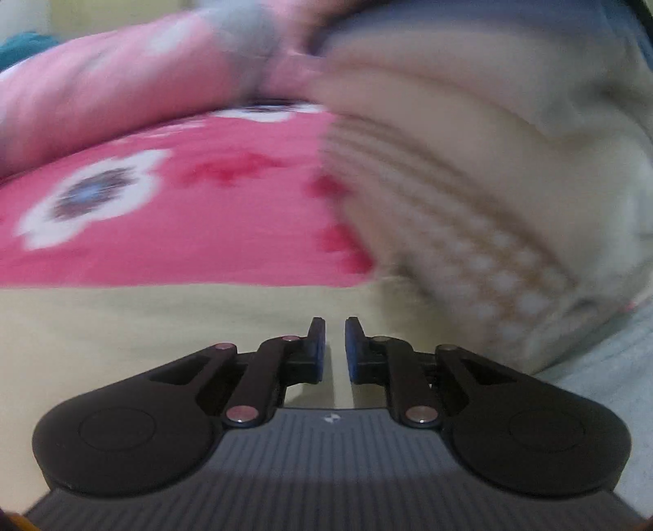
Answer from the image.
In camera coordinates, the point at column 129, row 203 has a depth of 11.5 inches.
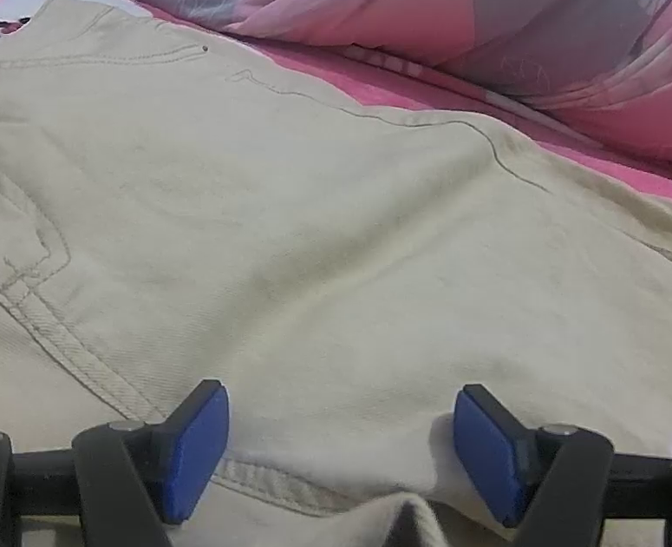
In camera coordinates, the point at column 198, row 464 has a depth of 4.5 inches.
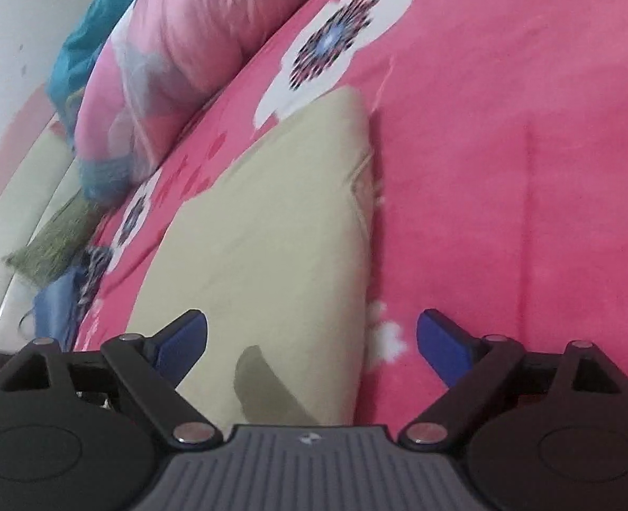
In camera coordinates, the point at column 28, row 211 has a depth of 47.2 inches.
